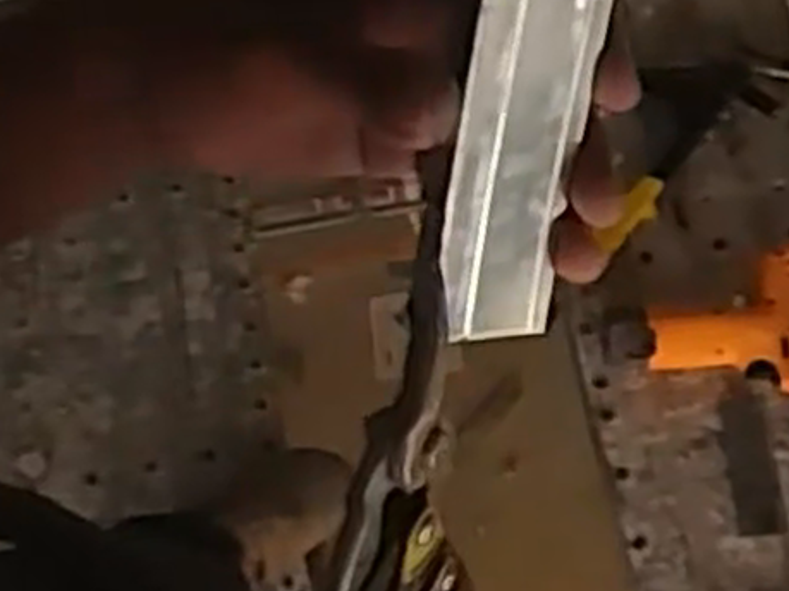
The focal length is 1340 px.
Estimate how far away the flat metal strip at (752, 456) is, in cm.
109.4
